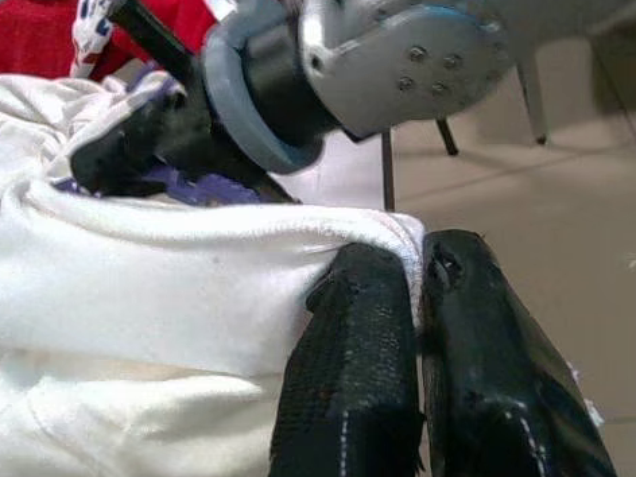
does the spot at pixel column 86, row 85 sit closer to the lens than the spot at pixel column 99, row 221 does
Write 1 for yes and 0 for no.
0
does the spot at pixel column 26, row 150 sit closer to the lens than the spot at pixel column 357, row 239 does
Write 1 for yes and 0 for no.
0
does the spot at pixel column 496, row 14 sit closer to the lens than the spot at pixel column 376, row 267 does
Write 1 for yes and 0 for no.
0
how far is it the spot at pixel column 99, row 221 to the spot at pixel column 496, row 14
Give it in mm. Answer in a sentence.
From the spot at pixel column 99, row 221 to the spot at pixel column 496, row 14 it is 121 mm.
distance camera the spot at pixel column 183, row 179
Give it in mm. Answer in a sentence.
In this image, the depth of the spot at pixel column 183, row 179 is roughly 225 mm.
Give me the direct distance from the spot at pixel column 26, row 150 to the spot at pixel column 183, row 179. Give it in mm. Answer in a sentence.
Measured in 3D, the distance from the spot at pixel column 26, row 150 to the spot at pixel column 183, row 179 is 244 mm.
